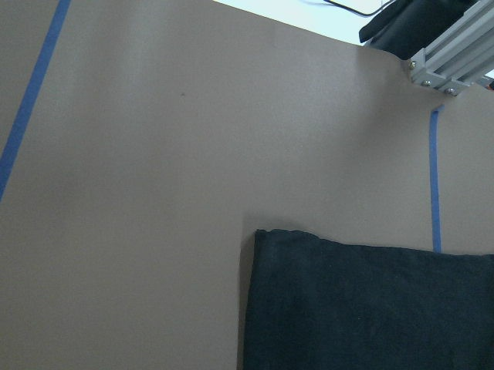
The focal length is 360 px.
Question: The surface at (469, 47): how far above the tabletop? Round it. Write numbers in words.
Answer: seven centimetres

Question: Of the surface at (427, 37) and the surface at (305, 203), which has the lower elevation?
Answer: the surface at (305, 203)

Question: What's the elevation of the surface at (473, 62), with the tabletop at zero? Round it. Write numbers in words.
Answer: six centimetres

